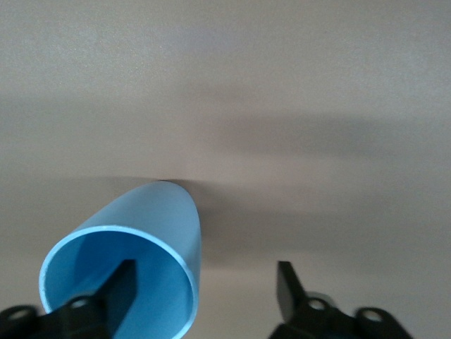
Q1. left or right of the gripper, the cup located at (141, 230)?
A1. left

